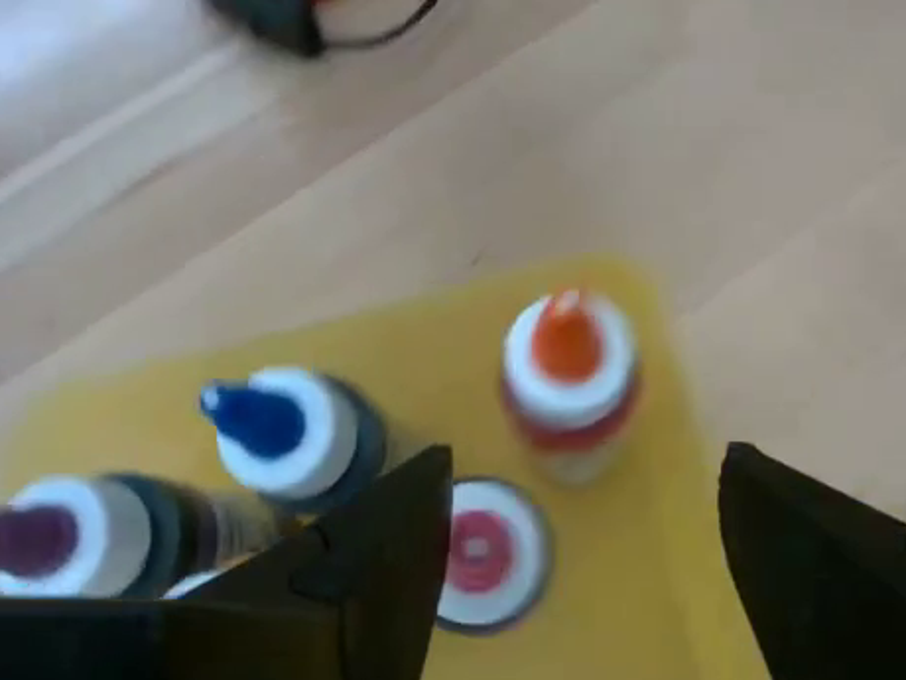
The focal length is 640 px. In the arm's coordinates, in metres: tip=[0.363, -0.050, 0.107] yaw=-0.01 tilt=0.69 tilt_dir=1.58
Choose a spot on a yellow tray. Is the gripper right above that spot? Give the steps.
Yellow tray: at (633, 639)
Going straight down, the gripper lands at: (544, 530)
Gap right in the picture ≈ 0.028 m
Gap up in the picture ≈ -0.035 m
Picture right, in the arm's axes = (cos(yaw), sin(yaw)) = (cos(-0.01), sin(-0.01)) = (1.000, -0.010)
Picture up, in the arm's axes = (-sin(yaw), cos(yaw)) = (0.010, 1.000)
Move = gap right × picture right + gap up × picture up = 0.028 × (1.000, -0.010) + (-0.035) × (0.010, 1.000) = (0.028, -0.035) m
New position = tip + move = (0.363, -0.050) + (0.028, -0.035) = (0.391, -0.085) m
Length of the move = √(0.028² + (-0.035)²) = 0.045 m
Lined up (within 0.02 m)? 0.045 ≥ 0.02, so no
